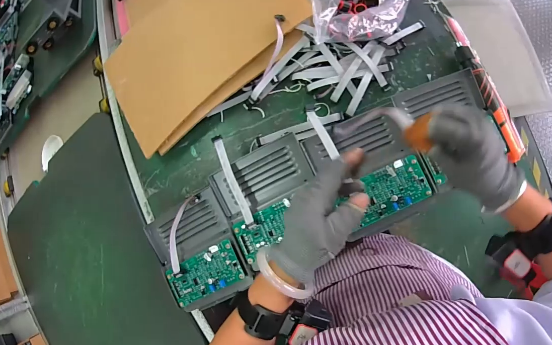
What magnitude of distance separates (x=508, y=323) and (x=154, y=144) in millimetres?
591

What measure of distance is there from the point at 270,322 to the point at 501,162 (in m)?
0.284

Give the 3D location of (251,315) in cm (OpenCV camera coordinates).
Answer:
(-3.0, 14.2, 29.0)

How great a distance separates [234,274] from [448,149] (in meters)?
0.349

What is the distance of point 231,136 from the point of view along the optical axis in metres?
0.564

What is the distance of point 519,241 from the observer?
0.242 m

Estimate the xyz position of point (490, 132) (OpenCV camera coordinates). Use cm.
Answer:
(19.2, -4.4, 23.2)

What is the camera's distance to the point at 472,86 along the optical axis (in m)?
0.422

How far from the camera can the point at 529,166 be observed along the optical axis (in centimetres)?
109.4

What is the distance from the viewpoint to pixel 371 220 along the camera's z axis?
16.43 inches

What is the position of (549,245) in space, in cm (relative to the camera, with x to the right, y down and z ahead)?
(28.3, 6.9, 22.3)

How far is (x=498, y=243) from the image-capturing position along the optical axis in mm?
259

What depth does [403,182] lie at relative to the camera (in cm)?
41.1

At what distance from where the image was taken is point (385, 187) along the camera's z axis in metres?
0.419

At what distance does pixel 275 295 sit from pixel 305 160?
0.744 feet

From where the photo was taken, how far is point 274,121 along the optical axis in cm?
53.9

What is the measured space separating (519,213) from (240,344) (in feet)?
1.060
